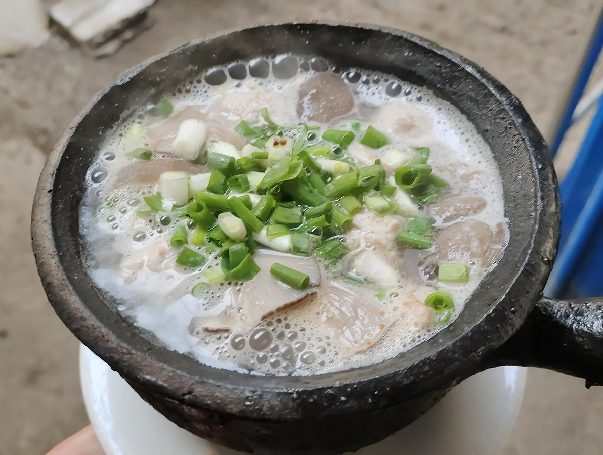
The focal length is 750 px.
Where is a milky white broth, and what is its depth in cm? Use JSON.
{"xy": [337, 298], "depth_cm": 23.9}
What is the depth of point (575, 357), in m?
0.225
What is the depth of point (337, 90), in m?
0.298
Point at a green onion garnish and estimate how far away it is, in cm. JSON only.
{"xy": [290, 276], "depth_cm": 23.8}
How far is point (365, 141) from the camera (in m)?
0.282
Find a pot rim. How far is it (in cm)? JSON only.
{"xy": [306, 386], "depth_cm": 20.1}
